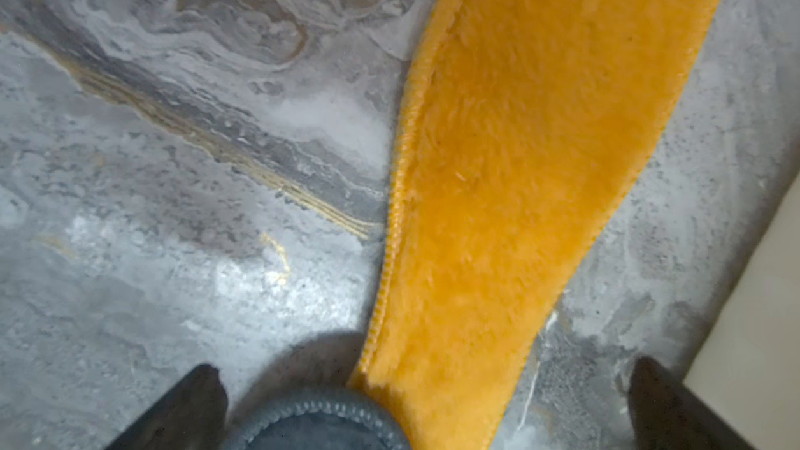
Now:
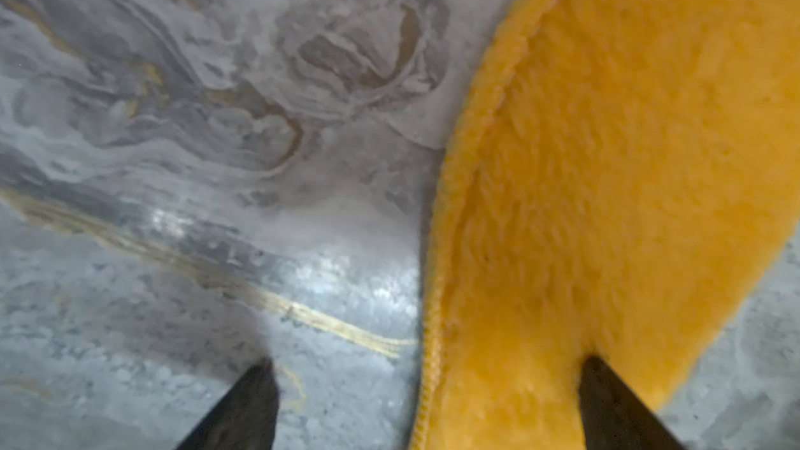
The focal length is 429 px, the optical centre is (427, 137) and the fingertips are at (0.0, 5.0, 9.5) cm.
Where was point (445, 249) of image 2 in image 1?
[408, 136]
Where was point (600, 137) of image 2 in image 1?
[519, 53]
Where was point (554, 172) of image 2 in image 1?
[487, 76]
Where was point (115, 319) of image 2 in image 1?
[140, 183]
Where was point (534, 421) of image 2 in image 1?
[472, 287]
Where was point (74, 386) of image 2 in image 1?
[95, 246]
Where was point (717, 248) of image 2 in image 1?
[602, 149]
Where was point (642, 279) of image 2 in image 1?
[552, 169]
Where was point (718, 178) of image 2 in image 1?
[601, 94]
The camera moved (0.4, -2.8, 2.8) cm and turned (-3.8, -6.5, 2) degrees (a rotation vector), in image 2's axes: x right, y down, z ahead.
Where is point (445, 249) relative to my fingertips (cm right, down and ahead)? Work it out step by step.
In image 1: (408, 136)
Lens distortion: small
With the camera's turn undone = (408, 136) rotated by (3.8, 6.5, -2) degrees = (456, 107)
Disparity in y = 107 − 249 = -142 px
Pixels from centre = 107 − 137 = -30 px
Depth = (focal length × move down − pixels from centre × move ahead) ÷ disparity = (429 × (-2.8) − (-30) × 2.8) ÷ (-142) = (-1201.2 − (-84)) ÷ (-142) = -1117.2 ÷ (-142) = 7.9 cm
Right of the camera ≈ 0.3 cm
Down from the camera ≈ 1.9 cm
Offset = (right, down, depth) − fingertips = (0.3, 1.9, 7.9) − (0.0, 5.0, 9.5) = (0.3, -3.1, -1.6) cm
Between the fingers? no
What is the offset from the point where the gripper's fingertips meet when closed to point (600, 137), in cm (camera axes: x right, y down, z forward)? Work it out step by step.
In image 1: (519, 53)
Lens distortion: small
With the camera's turn undone = (519, 53) rotated by (3.8, 6.5, -2) degrees = (570, 16)
Disparity in y = 16 − 137 = -121 px
Pixels from centre = 16 − 137 = -121 px
Depth = (focal length × move down − pixels from centre × move ahead) ÷ disparity = (429 × (-2.8) − (-121) × 2.8) ÷ (-121) = (-1201.2 − (-338.8)) ÷ (-121) = -862.4 ÷ (-121) = 7.1 cm
Right of the camera = (x − centre x) × depth ÷ focal length = (600 − 427) × 7.1 ÷ 429 = 2.9 cm
Down from the camera = (y − centre y) × depth ÷ focal length = (137 − 137) × 7.1 ÷ 429 = 0.0 cm
Offset = (right, down, depth) − fingertips = (2.9, 0.0, 7.1) − (0.0, 5.0, 9.5) = (2.9, -5.0, -2.4) cm
Between the fingers? no
